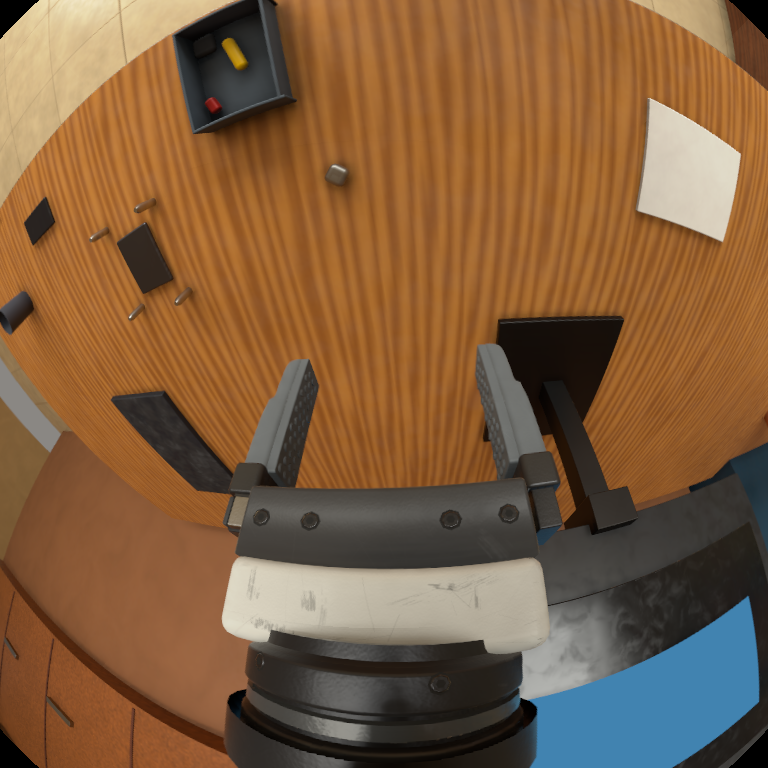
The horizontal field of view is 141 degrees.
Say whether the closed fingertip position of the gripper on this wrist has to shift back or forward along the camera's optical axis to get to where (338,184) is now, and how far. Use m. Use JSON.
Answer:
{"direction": "forward", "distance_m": 0.234}

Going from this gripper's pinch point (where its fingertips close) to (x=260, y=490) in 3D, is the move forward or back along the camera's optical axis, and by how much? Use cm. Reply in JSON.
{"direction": "back", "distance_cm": 5.8}

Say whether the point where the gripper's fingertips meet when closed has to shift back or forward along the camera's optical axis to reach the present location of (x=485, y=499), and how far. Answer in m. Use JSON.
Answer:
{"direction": "back", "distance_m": 0.067}

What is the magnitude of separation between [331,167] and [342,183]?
0.093 feet

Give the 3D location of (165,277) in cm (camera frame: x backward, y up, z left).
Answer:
(-46.5, 20.2, 41.5)

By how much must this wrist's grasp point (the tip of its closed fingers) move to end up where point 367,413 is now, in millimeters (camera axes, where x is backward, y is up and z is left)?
(-590, -76, 42)

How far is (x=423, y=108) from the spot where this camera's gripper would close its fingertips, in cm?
39.9

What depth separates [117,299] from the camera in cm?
50.0

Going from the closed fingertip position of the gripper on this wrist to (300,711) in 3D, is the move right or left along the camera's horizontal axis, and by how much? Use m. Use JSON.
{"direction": "left", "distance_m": 0.017}

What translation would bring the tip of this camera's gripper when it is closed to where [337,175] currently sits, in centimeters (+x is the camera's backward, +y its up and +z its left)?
(-22.3, 27.5, 6.7)

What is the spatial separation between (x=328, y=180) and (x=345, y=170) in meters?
0.027

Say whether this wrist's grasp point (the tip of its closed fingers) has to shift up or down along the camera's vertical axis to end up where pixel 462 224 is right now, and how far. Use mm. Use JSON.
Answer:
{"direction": "up", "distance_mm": 232}

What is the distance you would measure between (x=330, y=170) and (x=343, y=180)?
0.077ft

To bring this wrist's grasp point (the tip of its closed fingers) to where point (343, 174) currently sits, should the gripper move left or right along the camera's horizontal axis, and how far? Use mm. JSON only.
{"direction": "left", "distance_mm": 59}

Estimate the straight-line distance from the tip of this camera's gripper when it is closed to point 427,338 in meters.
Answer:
0.451

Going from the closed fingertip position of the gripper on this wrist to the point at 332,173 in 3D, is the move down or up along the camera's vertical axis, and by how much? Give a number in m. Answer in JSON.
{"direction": "up", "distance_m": 0.278}

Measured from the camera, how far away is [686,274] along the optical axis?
0.401 metres

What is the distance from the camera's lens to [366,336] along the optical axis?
0.570 metres

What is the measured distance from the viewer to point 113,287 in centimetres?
47.8

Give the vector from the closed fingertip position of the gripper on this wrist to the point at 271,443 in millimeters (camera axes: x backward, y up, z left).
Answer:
(34, -27, 41)
